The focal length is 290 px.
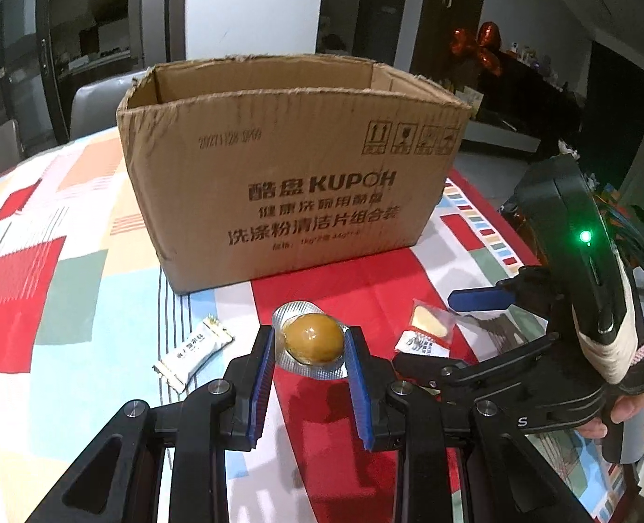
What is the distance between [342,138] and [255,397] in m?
0.140

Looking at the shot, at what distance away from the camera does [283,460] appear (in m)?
0.140

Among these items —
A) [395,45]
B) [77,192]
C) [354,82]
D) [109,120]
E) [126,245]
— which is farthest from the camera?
[395,45]

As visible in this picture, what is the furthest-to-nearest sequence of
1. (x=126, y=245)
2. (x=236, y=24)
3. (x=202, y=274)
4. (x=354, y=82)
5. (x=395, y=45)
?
(x=395, y=45) > (x=236, y=24) > (x=354, y=82) > (x=126, y=245) > (x=202, y=274)

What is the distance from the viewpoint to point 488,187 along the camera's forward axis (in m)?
1.962

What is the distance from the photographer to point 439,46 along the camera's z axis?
177.8cm

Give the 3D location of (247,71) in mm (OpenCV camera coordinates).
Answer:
(-67, -178, 217)

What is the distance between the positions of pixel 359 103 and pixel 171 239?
0.140 metres

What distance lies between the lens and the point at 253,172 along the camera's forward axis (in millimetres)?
151

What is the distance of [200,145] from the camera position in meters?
0.126

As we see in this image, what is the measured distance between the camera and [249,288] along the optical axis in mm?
223

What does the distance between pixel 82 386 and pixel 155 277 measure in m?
0.114

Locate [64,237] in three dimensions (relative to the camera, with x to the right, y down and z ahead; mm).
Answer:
(-299, -29, 230)

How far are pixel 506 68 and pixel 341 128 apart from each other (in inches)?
123.01

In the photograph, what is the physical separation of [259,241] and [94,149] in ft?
1.515

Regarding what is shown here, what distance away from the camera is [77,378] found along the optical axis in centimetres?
14.2

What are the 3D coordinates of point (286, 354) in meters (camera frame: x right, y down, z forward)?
(-0.016, 0.041, 0.122)

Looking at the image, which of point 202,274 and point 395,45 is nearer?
point 202,274

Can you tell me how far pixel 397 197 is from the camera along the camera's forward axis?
21.1 centimetres

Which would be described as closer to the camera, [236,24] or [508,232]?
[508,232]

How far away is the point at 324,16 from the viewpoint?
2586mm

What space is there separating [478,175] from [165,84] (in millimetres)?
2454

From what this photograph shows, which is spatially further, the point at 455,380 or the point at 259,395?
the point at 455,380
